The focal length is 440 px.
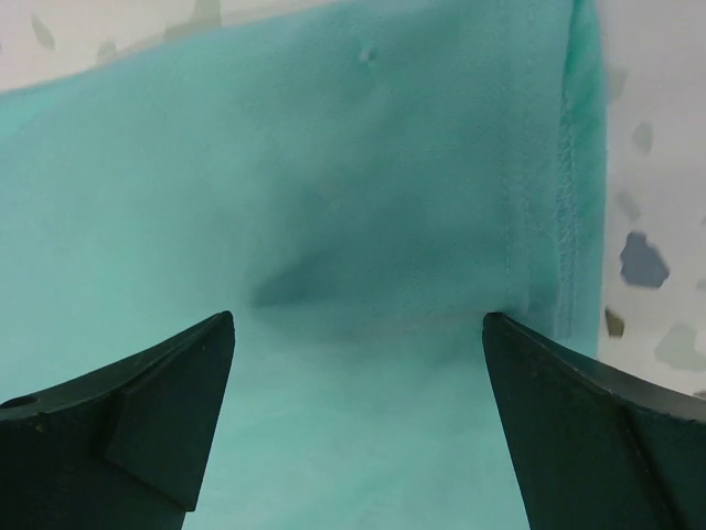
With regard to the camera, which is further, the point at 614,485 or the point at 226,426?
the point at 226,426

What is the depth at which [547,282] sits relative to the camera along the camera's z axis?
0.456ft

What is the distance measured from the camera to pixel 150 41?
0.406 feet

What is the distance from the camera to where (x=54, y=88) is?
0.440 feet

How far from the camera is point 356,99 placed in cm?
12.3

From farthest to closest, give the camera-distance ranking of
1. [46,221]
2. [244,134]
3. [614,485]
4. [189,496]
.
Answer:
[46,221]
[244,134]
[189,496]
[614,485]

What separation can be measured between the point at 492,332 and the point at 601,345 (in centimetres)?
4.2

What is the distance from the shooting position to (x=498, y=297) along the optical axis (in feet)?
0.471

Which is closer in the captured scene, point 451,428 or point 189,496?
point 189,496

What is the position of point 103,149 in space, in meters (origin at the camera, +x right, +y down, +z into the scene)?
(-0.085, -0.040, 0.141)

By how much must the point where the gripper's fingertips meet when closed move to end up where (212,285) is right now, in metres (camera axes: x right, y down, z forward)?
(-0.054, -0.013, 0.011)

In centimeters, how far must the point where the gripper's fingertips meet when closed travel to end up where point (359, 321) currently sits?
0.7

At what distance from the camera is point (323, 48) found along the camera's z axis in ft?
0.388

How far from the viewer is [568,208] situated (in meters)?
0.129

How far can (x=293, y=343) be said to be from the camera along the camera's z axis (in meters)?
0.166

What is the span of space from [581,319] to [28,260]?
0.206 meters

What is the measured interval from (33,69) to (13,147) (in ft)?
0.097

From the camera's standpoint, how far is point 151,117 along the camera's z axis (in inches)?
5.28

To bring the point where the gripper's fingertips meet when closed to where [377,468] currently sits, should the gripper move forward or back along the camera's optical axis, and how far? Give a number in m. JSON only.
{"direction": "forward", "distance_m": 0.045}

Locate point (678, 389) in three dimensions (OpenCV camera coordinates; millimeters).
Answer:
(113, 42, 152)

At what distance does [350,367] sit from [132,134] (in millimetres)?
110

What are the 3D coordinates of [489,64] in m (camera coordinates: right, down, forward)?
(0.034, -0.055, 0.114)

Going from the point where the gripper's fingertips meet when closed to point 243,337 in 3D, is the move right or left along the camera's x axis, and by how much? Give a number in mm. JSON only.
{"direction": "left", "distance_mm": 45}

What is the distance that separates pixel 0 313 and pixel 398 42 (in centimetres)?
19.4

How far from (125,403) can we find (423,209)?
0.094 meters

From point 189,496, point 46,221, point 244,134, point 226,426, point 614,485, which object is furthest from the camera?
point 226,426

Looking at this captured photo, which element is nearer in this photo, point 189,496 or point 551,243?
point 189,496
